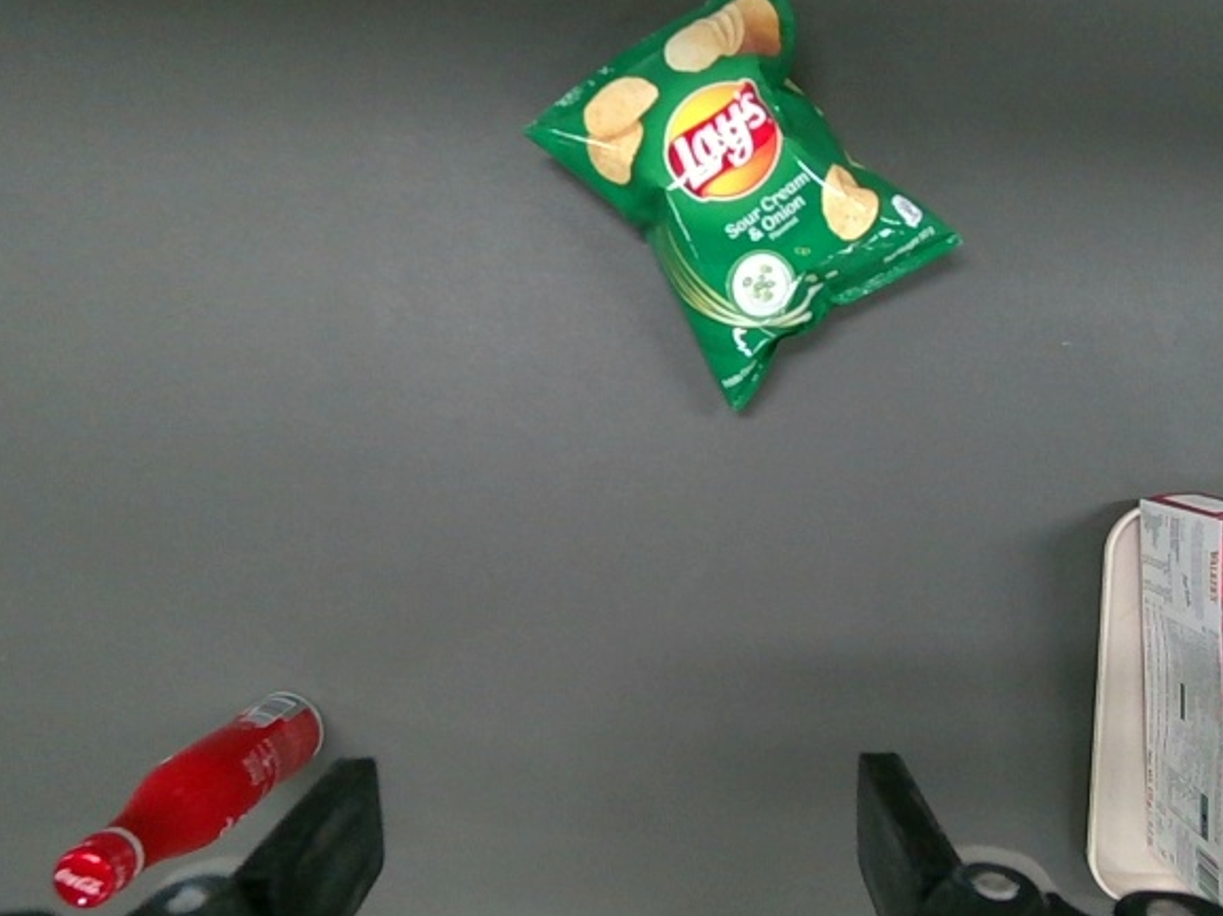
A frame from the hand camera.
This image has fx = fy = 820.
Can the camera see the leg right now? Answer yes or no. no
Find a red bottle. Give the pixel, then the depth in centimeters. (x=191, y=790), 42 cm
